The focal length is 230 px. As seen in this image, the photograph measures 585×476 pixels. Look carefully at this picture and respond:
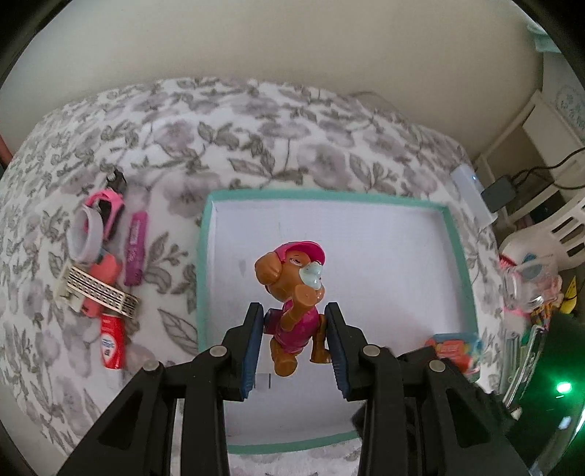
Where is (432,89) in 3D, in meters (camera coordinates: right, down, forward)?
(0.292, -0.335, 0.302)

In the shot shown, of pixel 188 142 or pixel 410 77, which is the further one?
pixel 410 77

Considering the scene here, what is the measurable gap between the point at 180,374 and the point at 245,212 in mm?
178

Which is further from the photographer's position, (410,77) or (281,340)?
(410,77)

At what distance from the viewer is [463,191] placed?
0.30 metres

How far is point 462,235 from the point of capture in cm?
26.9

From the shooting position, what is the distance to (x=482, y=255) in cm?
26.5

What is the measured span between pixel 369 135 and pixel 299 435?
39.9cm

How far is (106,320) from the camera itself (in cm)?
15.0

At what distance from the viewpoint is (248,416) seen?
0.517 feet

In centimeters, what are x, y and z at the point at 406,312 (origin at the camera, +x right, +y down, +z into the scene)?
(12.3, 6.4, 21.1)

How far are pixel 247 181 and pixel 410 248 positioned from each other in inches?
7.90

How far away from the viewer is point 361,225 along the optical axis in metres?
0.24

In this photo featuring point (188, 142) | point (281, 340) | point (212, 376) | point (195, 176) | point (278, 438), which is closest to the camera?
point (212, 376)

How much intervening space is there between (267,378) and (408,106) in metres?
0.53

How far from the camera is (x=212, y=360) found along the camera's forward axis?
7.0cm

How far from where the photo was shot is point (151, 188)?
0.723 feet
